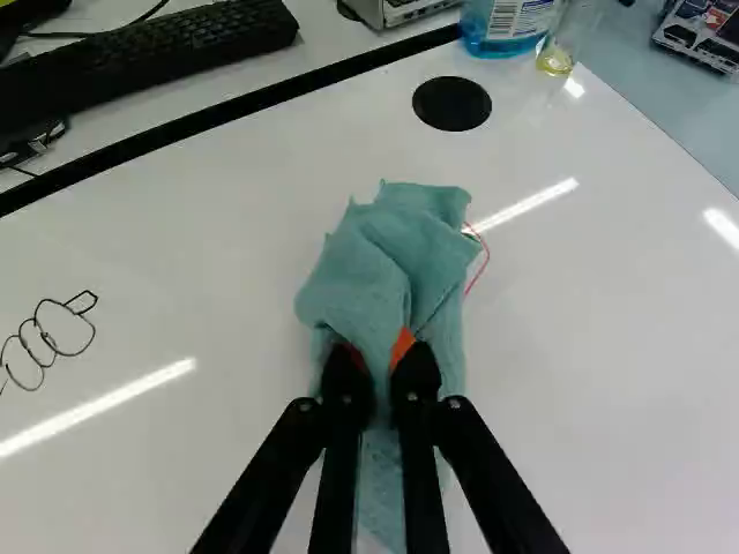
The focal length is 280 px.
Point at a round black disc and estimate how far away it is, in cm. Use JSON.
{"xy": [447, 103], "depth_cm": 31.7}
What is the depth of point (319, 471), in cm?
19.1
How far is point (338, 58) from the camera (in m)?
0.34
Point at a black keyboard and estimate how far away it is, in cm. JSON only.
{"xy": [75, 74], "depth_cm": 29.3}
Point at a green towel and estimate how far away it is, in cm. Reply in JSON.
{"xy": [390, 268], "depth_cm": 15.0}
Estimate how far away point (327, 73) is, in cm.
34.0
